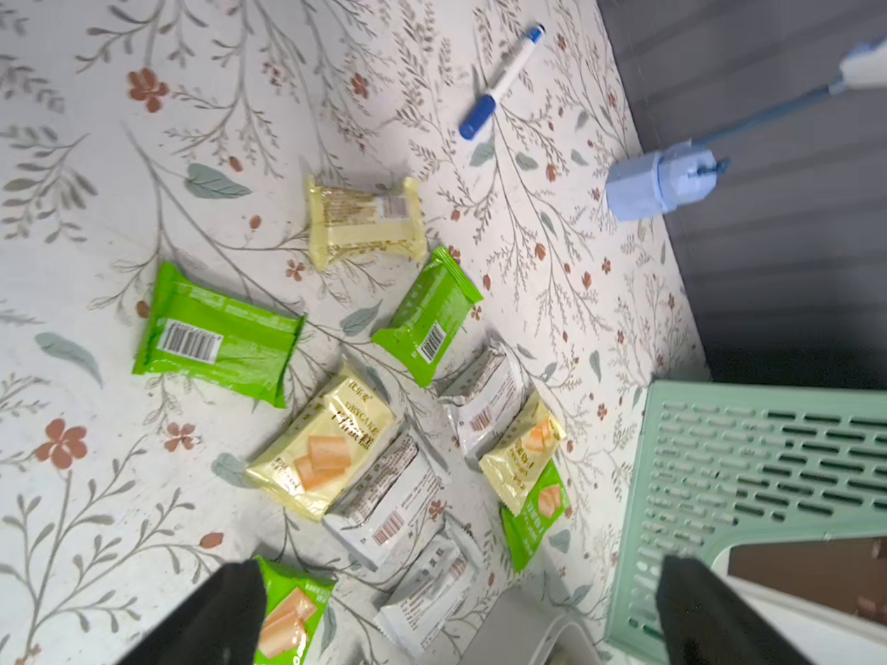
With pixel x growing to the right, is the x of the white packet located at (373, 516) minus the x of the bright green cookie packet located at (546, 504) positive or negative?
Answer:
negative
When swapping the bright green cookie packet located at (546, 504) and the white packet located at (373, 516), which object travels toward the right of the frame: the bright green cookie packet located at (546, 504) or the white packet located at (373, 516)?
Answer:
the white packet
